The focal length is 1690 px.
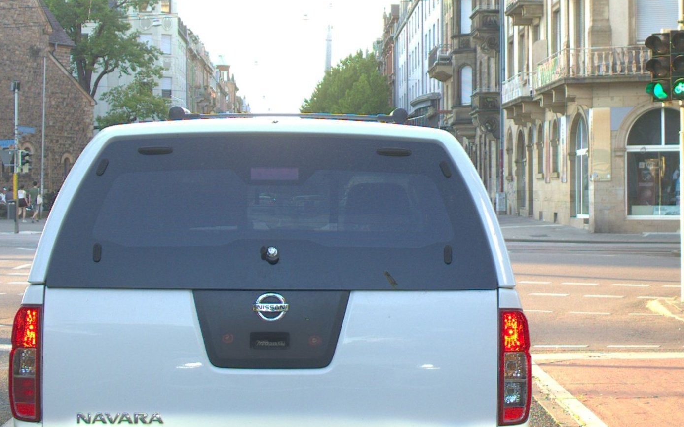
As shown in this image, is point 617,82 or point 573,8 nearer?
point 617,82

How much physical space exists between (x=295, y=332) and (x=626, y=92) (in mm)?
46535

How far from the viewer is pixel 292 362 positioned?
550 cm

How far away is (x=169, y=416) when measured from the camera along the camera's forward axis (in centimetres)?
549

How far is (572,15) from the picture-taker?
2356 inches

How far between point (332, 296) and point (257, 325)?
27 centimetres

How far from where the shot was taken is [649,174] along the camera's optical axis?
56756mm

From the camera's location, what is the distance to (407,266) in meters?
6.72

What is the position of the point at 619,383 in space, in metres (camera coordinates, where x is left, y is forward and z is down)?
(-2.07, 12.59, 1.26)

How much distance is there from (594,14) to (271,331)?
50423mm

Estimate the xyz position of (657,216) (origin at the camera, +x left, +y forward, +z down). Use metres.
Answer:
(-9.50, 50.87, 0.09)

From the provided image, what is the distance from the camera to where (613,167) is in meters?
51.1

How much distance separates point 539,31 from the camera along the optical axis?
2701 inches

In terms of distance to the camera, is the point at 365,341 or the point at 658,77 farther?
the point at 658,77

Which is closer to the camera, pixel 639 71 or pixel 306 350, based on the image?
pixel 306 350

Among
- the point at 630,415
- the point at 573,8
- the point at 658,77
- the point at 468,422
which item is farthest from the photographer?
the point at 573,8

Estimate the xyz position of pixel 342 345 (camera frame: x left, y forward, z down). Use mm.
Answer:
(-2, 5473, 425)

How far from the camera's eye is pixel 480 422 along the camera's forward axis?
547 cm

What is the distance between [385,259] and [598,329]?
34.7ft

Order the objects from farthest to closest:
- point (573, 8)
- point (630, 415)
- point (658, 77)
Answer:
point (573, 8) → point (658, 77) → point (630, 415)

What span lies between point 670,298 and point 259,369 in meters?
16.1

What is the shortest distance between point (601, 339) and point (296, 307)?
424 inches

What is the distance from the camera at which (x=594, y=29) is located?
5476 centimetres
